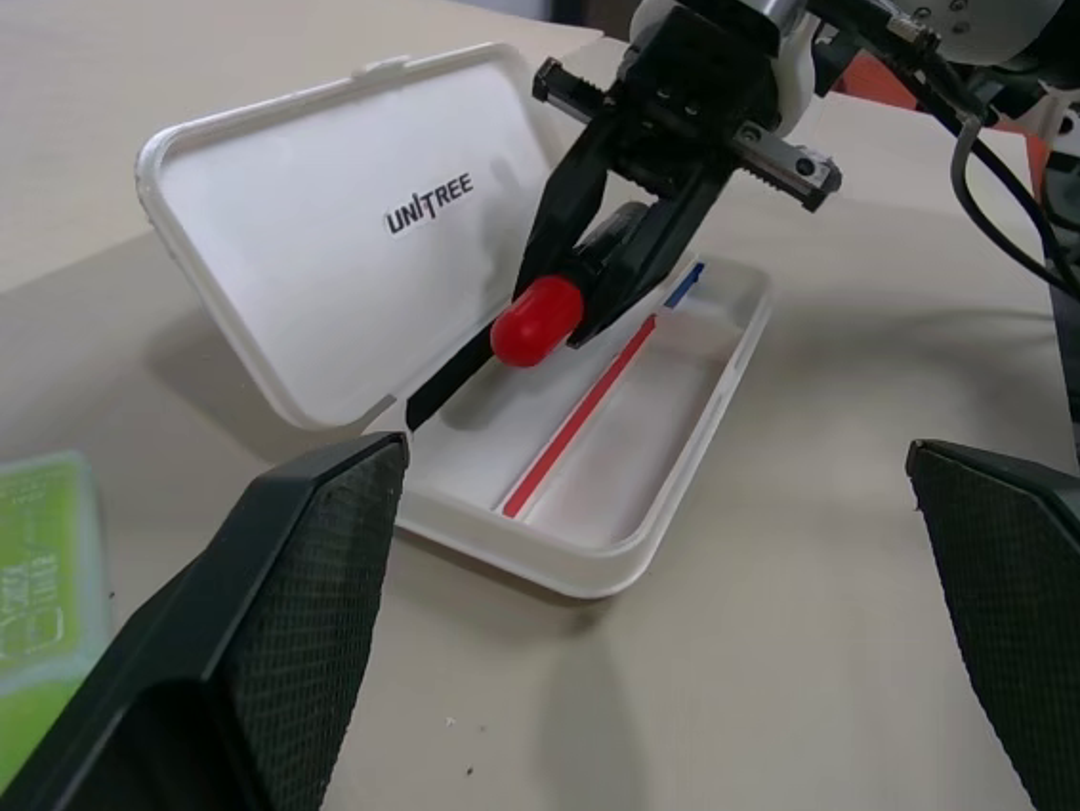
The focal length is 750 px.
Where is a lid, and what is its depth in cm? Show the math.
Pixel: (346, 220)
Edges: (317, 89), (430, 375)
Apparent size = √((430 − 317)² + (375 − 89)²) = 308 px
True size ≈ 9.0 cm
Depth = focal length × true size / apparent size = 750 × 9.0 / 308 = 21.9 cm
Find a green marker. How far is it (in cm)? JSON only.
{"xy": [52, 575], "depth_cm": 17.4}
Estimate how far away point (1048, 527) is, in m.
0.072
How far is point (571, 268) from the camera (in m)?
0.228
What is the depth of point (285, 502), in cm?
7.3
